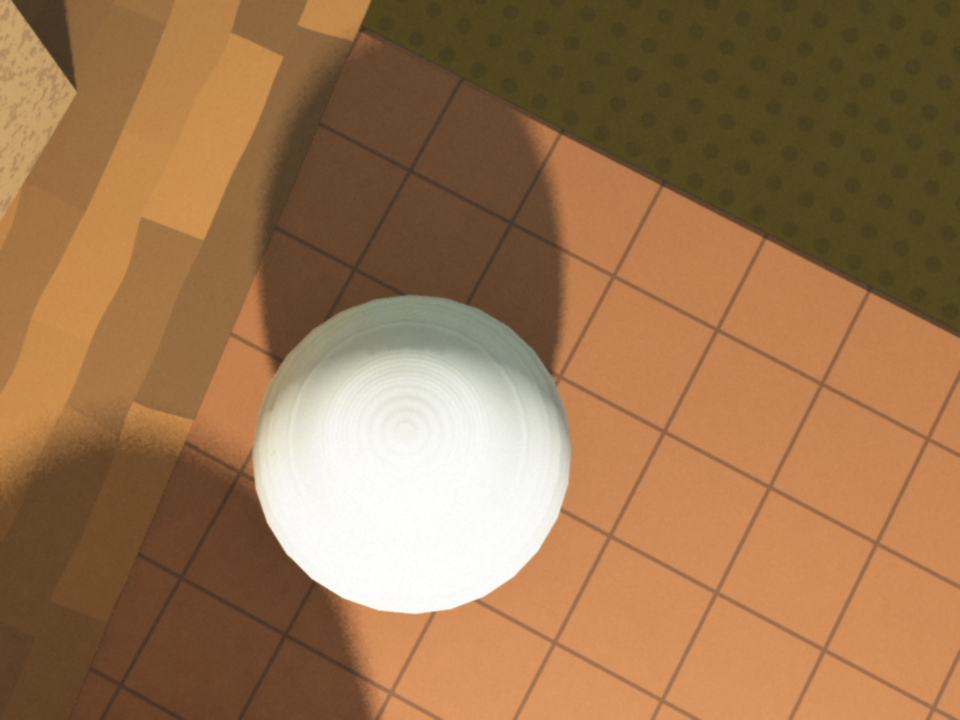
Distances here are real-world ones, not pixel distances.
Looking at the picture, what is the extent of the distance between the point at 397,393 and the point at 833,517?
10.1 centimetres

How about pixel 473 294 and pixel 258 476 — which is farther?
pixel 473 294

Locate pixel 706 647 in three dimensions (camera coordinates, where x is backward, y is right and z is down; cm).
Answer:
(-31.8, 4.4, 5.5)

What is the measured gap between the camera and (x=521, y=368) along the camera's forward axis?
282 mm

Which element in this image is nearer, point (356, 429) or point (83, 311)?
point (356, 429)

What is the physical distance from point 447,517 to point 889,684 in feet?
0.337

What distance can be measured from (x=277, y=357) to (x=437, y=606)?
0.069m

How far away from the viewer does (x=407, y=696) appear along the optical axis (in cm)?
31.7

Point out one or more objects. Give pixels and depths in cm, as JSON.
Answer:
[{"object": "ball", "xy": [411, 454], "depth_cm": 26.8}]

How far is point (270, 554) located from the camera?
322mm

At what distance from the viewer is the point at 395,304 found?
287 millimetres

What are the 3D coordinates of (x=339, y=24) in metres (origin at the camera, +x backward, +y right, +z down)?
(-0.340, -0.029, -0.069)

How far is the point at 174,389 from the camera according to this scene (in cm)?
32.7

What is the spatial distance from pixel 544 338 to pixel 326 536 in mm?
74

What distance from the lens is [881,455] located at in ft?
1.066

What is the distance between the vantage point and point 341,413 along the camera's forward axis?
27.1cm

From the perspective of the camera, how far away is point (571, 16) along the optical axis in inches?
50.41
